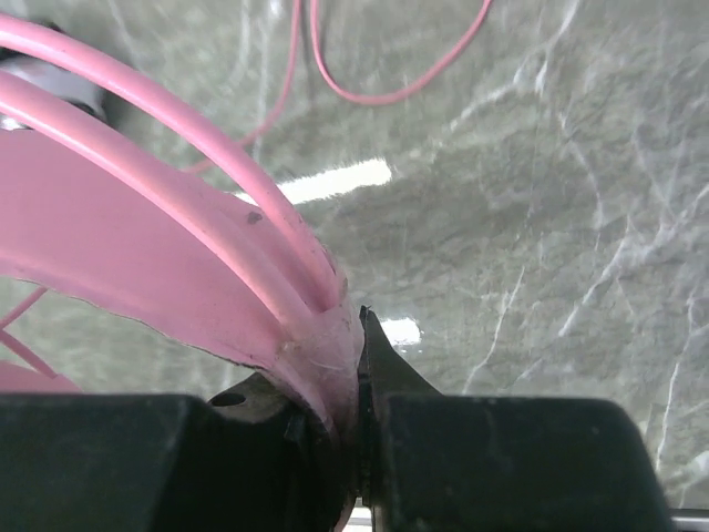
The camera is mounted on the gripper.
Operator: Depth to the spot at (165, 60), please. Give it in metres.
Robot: It's roughly 0.389 m from the lens.
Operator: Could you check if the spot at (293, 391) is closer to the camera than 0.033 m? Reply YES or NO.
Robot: NO
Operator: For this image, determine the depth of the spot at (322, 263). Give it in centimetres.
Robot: Roughly 9.1 cm from the viewpoint.
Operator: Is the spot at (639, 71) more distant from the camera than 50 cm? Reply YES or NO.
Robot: NO
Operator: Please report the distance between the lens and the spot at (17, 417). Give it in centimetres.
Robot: That's 3.3 cm.
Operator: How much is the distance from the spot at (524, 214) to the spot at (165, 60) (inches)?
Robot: ~13.3 in
